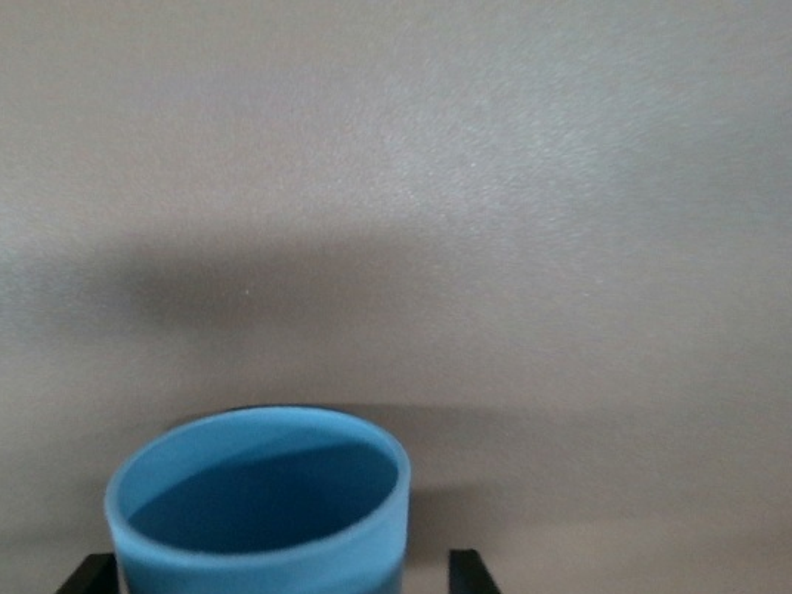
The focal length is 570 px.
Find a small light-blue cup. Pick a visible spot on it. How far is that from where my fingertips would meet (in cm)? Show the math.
Where the fingertips would meet: pixel (285, 565), depth ≈ 16.4 cm
Small light-blue cup: pixel (257, 520), depth ≈ 18.0 cm
Ahead = object depth - fingertip depth = 18.0 - 16.4 = 1.6 cm
Right of the fingertips ≈ -1.0 cm
Down from the fingertips ≈ -0.8 cm
Straight-line distance = sqrt(ahead^2 + right^2 + down^2) = sqrt(1.6^2 + (-1.0)^2 + (-0.8)^2) = 2.0 cm
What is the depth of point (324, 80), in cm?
15.7
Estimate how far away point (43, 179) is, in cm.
16.8
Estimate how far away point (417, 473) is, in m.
0.182
